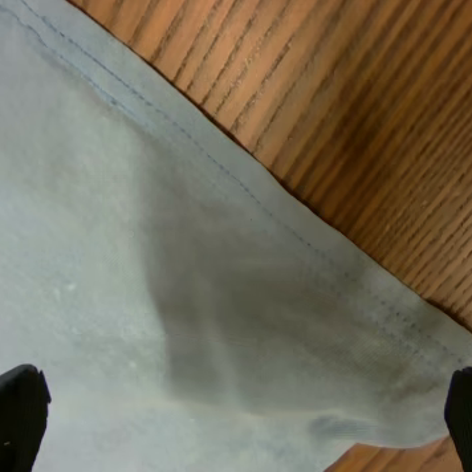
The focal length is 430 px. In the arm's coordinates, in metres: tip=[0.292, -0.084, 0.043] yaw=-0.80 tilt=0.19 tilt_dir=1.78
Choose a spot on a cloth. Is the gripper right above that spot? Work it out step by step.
Cloth: pixel (66, 235)
Spot straight below the gripper: (273, 286)
Error right in the image ~ -0.074 m
Error up in the image ~ 0.012 m
Image right, in the arm's axes = (cos(yaw), sin(yaw)) = (cos(-0.80), sin(-0.80)) = (0.697, -0.717)
Image up, in the arm's axes = (-sin(yaw), cos(yaw)) = (0.717, 0.697)
Move = error right * image right + error up * image up = -0.074 * (0.697, -0.717) + 0.012 * (0.717, 0.697) = (-0.043, 0.061) m
New position = tip + move = (0.292, -0.084) + (-0.043, 0.061) = (0.249, -0.023) m
Length of the move = sqrt((-0.043)**2 + 0.061**2) = 0.075 m
Lined up (within 0.02 m)? 0.075 >= 0.02, so no
